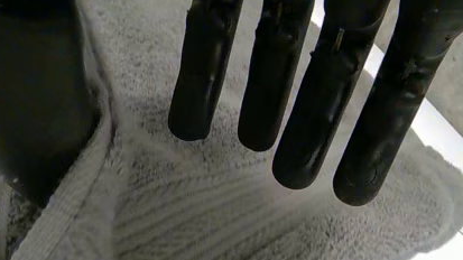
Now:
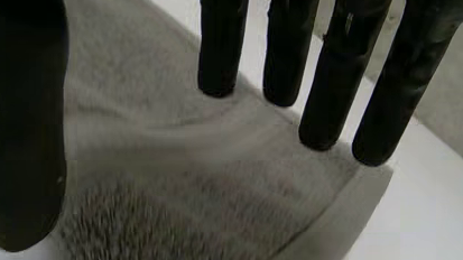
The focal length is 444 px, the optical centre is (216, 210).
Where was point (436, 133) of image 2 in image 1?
out of view
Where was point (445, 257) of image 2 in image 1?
out of view
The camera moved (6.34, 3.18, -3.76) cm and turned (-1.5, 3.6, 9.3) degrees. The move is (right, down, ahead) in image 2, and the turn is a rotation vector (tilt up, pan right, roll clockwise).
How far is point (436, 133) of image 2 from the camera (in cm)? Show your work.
Same point in image 1: out of view, so can't triangulate
Depth by eye ≈ 59.2 cm
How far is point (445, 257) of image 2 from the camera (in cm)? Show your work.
Same point in image 1: out of view, so can't triangulate
Depth by eye ≈ 33.9 cm
